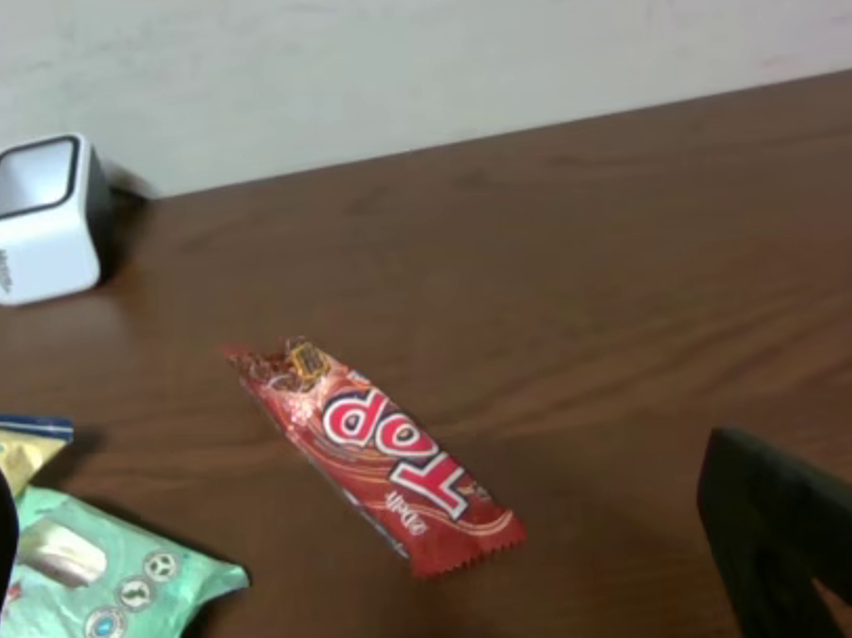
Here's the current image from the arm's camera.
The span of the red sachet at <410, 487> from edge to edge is 4.3 centimeters.
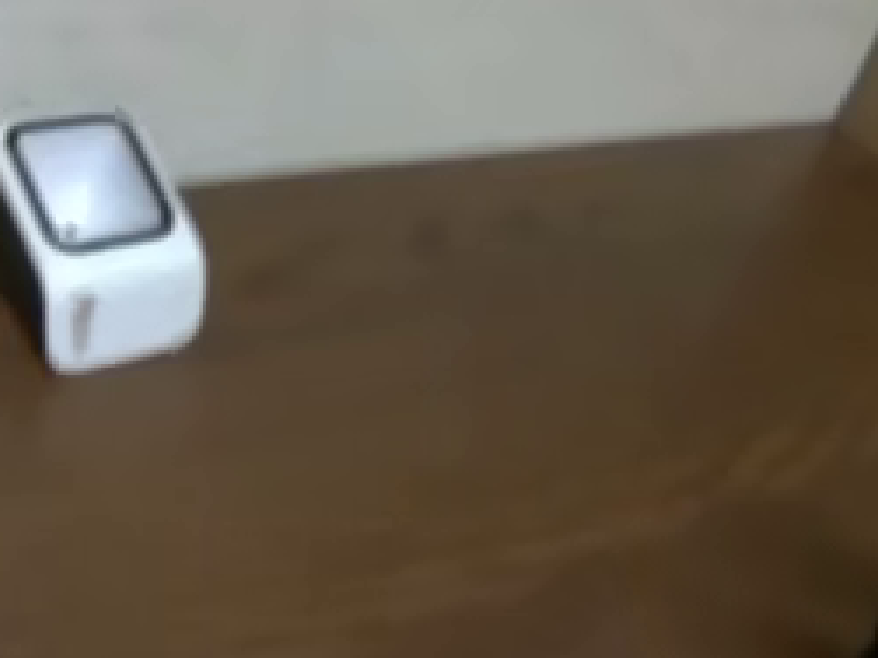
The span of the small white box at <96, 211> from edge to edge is 8.8 centimeters.
